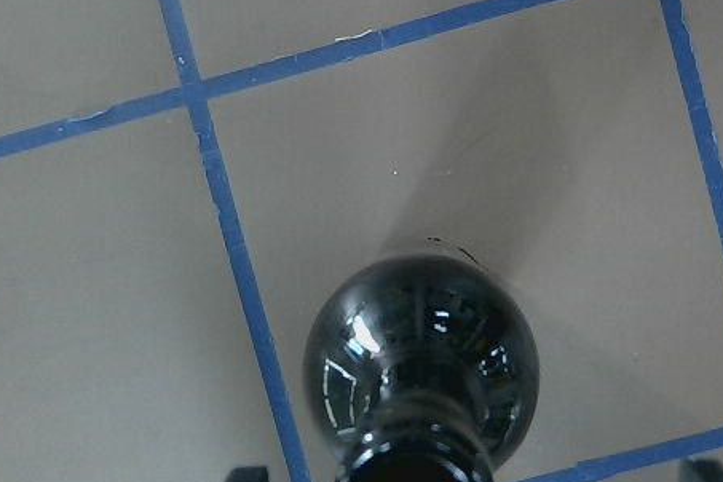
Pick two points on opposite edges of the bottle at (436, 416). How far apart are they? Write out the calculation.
Actual span ≈ 6.2 cm
Opposite edges: (327, 441), (536, 395)
Apparent span = √((536 − 327)² + (441 − 395)²) = 214 px
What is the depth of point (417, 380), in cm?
17.7
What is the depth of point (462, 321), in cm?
20.3
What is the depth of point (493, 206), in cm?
37.0
